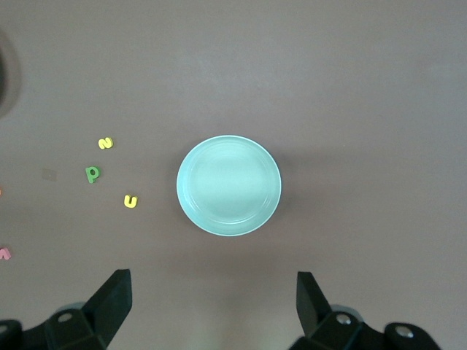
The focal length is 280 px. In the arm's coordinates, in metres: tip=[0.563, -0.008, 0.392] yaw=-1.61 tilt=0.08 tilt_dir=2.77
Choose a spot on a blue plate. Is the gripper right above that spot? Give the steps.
Blue plate: pixel (229, 176)
Spot straight below the gripper: (233, 168)
Gap right in the image ~ -0.007 m
Gap up in the image ~ -0.016 m
Image right, in the arm's axes = (cos(yaw), sin(yaw)) = (cos(-1.61), sin(-1.61)) = (-0.039, -0.999)
Image up, in the arm's axes = (-sin(yaw), cos(yaw)) = (0.999, -0.039)
Move = gap right * image right + gap up * image up = -0.007 * (-0.039, -0.999) + (-0.016) * (0.999, -0.039) = (-0.016, 0.008) m
New position = tip + move = (0.563, -0.008) + (-0.016, 0.008) = (0.547, 0.000) m
Distance to move = sqrt((-0.016)**2 + 0.008**2) = 0.018 m
Lined up (within 0.02 m)? 0.018 < 0.02, so yes
